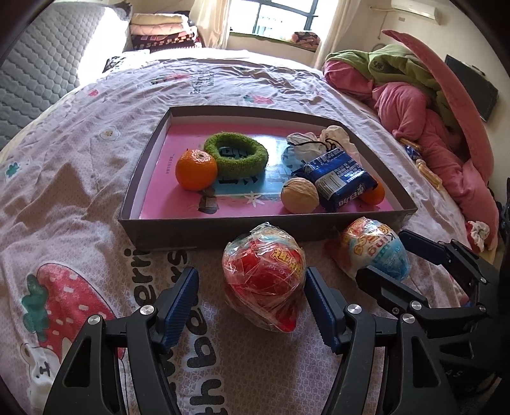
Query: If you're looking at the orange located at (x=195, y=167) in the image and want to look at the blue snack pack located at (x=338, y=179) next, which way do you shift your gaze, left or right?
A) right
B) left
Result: A) right
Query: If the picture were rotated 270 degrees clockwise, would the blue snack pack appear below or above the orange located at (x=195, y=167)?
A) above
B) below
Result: A) above
